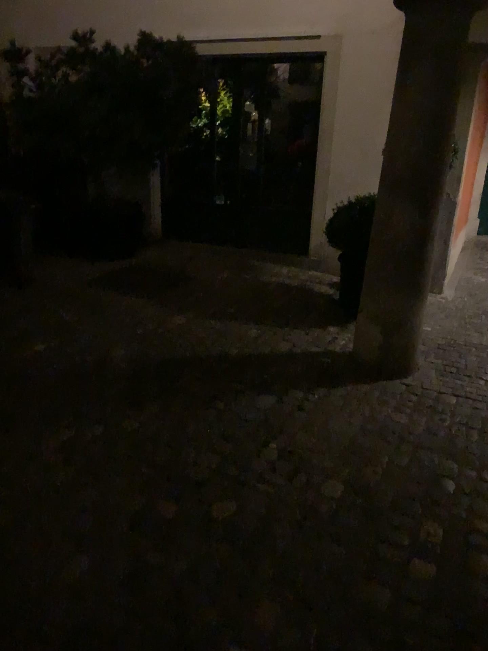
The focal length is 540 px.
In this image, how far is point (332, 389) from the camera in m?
3.26

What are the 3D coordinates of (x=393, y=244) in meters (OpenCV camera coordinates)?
(0.89, -0.44, 3.16)

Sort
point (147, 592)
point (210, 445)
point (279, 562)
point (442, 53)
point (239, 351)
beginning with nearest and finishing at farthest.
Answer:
point (147, 592) → point (279, 562) → point (210, 445) → point (442, 53) → point (239, 351)

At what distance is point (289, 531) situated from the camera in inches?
81.2

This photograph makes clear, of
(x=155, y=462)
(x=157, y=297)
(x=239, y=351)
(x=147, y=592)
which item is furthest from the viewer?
(x=157, y=297)

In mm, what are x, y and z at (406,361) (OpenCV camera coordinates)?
(1039, 271, 3424)

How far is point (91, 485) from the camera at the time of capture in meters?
2.22

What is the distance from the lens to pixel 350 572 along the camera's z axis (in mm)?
1891

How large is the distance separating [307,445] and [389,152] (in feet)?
5.65

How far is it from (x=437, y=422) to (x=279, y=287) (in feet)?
7.70

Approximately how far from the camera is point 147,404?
290cm

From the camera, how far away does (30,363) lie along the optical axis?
3.22 metres

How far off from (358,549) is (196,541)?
0.60m

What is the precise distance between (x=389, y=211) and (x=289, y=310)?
149 cm

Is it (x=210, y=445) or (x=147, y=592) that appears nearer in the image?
(x=147, y=592)

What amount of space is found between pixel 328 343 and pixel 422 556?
202 centimetres

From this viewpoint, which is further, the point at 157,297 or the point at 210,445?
the point at 157,297

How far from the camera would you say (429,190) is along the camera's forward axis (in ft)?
10.2

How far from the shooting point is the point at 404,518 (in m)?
2.16

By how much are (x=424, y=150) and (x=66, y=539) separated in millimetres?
2622

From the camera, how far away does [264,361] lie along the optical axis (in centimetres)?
353

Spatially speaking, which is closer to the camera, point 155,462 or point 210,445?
point 155,462

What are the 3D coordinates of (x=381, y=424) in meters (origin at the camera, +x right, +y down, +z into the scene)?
(0.74, 0.57, 2.88)
